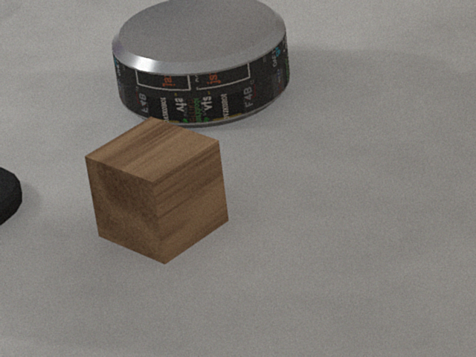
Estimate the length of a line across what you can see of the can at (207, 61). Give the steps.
Real size: about 8.3 cm
Edges: (115, 70), (288, 54)
Apparent size = sqrt((288 - 115)^2 + (70 - 54)^2) = 174 px
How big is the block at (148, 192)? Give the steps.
Real size: about 5.5 cm
Edges: (93, 202), (223, 179)
Apparent size = sqrt((223 - 93)^2 + (202 - 179)^2) = 132 px
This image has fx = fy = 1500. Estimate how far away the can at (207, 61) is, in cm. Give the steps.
Distance = focal length * real size / apparent size = 1500 * 8.3 / 174 = 71.6 cm
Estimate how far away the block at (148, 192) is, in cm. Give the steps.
Distance = focal length * real size / apparent size = 1500 * 5.5 / 132 = 62.5 cm
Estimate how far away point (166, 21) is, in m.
0.734
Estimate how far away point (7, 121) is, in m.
0.736
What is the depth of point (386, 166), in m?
0.661
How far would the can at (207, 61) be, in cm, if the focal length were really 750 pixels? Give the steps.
Distance = focal length * real size / apparent size = 750 * 8.3 / 174 = 35.8 cm
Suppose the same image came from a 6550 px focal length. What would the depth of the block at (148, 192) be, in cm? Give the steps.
Distance = focal length * real size / apparent size = 6550 * 5.5 / 132 = 272.9 cm
